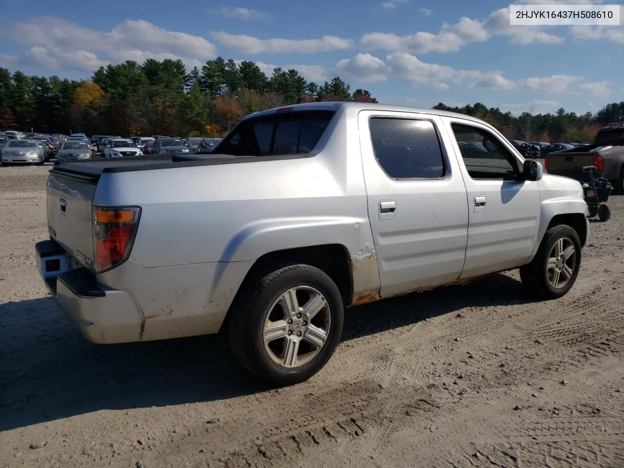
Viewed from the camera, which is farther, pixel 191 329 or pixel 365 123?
pixel 365 123

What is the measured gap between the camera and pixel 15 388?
3.53 meters

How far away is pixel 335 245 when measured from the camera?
12.3 ft

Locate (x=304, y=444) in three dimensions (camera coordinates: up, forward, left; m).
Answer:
(-1.19, 2.96, 0.04)

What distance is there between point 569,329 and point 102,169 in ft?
13.5

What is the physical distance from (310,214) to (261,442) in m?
1.45

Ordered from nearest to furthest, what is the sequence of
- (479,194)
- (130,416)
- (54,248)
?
(130,416) < (54,248) < (479,194)

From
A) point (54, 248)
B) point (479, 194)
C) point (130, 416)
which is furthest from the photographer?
point (479, 194)

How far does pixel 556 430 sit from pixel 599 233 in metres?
7.58

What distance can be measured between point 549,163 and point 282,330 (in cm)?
1255

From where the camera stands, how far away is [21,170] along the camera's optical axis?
26281 millimetres

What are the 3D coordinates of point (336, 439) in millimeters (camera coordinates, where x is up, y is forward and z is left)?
(-1180, 3010, -138)

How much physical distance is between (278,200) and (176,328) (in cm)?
102

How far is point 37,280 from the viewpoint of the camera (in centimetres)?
588

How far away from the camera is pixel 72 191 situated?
344 centimetres

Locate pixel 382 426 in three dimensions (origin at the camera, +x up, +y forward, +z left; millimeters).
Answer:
(-1156, 3158, -423)

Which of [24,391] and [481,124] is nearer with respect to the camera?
[24,391]

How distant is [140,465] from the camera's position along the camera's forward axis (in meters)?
2.74

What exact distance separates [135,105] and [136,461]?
8095 cm

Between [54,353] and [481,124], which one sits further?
[481,124]

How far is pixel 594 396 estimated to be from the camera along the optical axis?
3535 mm

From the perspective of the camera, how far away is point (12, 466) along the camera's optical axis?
2715 mm

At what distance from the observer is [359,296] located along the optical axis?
13.0ft
